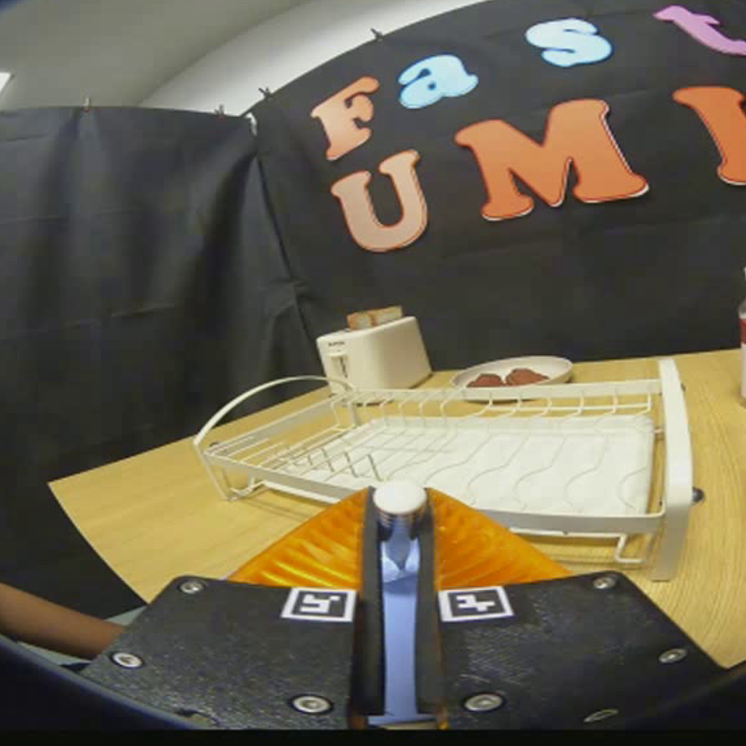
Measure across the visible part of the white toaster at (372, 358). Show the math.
Physical span ≈ 19.3 cm
Opposite edges: (323, 369), (424, 348)
Apparent span = √((424 - 323)² + (369 - 348)²) = 103 px
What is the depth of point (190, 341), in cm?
103.8
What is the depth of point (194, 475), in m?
0.54
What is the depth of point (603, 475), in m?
0.31
